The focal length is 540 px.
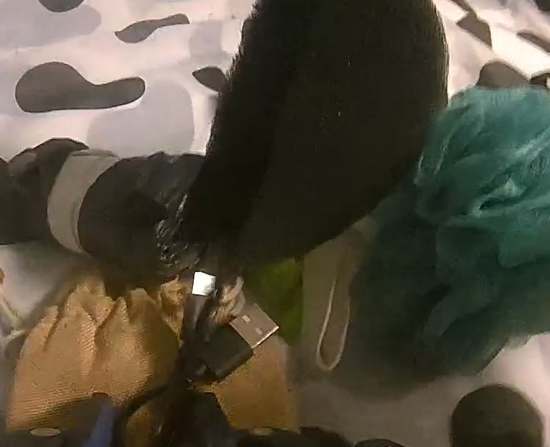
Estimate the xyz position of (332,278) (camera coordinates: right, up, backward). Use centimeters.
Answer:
(2.1, -2.0, -19.7)

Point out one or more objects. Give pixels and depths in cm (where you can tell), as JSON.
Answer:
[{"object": "grey band", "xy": [75, 196]}, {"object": "tan drawstring pouch", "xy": [101, 338], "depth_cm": 16.2}]

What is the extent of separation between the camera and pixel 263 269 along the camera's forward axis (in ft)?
0.679

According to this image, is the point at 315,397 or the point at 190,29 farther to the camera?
the point at 190,29

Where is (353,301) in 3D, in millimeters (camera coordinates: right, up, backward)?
(30, -28, -199)

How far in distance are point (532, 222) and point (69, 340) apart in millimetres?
154

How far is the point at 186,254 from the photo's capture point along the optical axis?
177 millimetres

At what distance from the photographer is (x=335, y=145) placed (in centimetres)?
16.7

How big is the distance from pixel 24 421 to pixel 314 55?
138 mm

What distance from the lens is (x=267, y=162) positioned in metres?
0.166

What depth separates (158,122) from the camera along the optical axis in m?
0.279

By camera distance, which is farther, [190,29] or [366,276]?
[190,29]

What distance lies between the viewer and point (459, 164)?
0.178 m

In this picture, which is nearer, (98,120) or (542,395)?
(542,395)

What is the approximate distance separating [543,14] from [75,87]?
485 mm

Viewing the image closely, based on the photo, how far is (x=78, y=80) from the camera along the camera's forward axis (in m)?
0.292

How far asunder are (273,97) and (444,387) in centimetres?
14.0

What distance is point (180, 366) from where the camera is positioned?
155 mm
